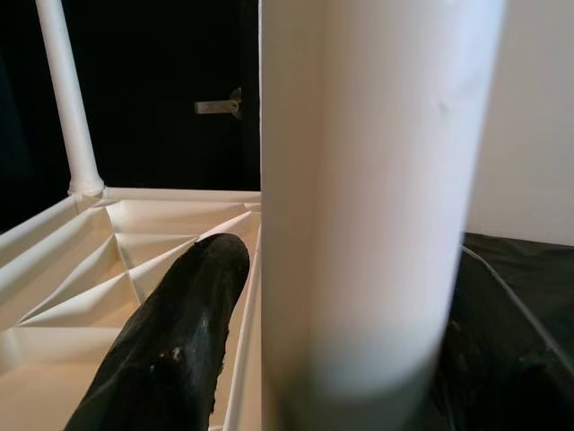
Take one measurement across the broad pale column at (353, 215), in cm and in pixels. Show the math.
Physical size ≈ 3.5 cm
Edges: (264, 215), (465, 215)
Size in pixels = 465 − 264 = 201 px
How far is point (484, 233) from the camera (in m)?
0.55
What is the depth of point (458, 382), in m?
0.06
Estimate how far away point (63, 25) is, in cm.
46.2
